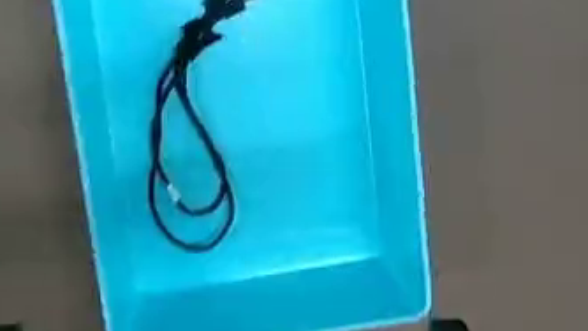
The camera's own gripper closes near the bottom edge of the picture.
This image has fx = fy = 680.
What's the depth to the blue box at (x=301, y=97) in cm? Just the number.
58.4
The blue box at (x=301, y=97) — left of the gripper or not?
no
